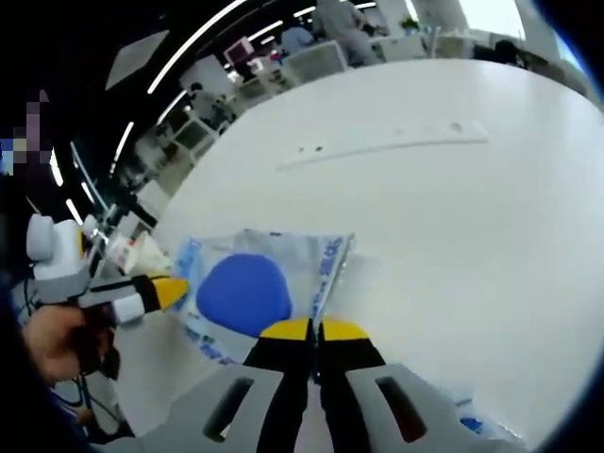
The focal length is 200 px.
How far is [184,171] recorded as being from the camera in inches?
138.03

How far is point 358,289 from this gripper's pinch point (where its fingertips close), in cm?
2.8

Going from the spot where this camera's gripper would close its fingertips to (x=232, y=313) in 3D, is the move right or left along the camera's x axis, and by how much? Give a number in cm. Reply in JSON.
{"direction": "left", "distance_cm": 7.5}

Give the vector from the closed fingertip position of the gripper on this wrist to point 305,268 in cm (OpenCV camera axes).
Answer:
(-1.6, -2.7, 1.9)

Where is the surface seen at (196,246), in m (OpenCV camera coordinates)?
(-0.146, 0.021, 0.225)

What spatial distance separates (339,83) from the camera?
1.569 feet

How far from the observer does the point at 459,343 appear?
0.276ft

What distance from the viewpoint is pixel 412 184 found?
16.9 cm

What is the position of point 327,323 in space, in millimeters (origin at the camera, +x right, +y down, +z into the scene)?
(9, 51, 101)

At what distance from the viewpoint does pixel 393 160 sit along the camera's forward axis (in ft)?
0.65

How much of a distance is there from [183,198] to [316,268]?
1.541 ft

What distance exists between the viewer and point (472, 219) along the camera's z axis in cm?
12.3

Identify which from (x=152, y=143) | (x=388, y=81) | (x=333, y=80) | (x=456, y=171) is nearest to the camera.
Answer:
(x=456, y=171)

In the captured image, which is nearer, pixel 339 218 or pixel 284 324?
pixel 284 324

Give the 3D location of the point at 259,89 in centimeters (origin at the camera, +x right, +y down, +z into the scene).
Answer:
(-63.4, -172.0, 193.2)

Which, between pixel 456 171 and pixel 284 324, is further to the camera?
pixel 456 171

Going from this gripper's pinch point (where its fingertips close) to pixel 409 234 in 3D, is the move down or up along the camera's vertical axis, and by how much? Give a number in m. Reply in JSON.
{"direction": "up", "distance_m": 0.052}

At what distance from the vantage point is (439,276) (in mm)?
116

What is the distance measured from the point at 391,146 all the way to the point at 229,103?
3391 millimetres

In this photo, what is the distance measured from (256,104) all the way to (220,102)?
3.326 feet

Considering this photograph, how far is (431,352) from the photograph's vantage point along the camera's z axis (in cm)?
9.0

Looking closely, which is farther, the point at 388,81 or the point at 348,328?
the point at 388,81

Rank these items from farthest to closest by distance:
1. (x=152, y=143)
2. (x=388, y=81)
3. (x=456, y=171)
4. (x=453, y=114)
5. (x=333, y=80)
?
(x=152, y=143)
(x=333, y=80)
(x=388, y=81)
(x=453, y=114)
(x=456, y=171)

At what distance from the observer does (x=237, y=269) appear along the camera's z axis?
0.16 metres

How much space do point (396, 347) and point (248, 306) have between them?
111mm

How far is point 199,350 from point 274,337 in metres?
0.15

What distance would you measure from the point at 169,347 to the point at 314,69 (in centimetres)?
176.5
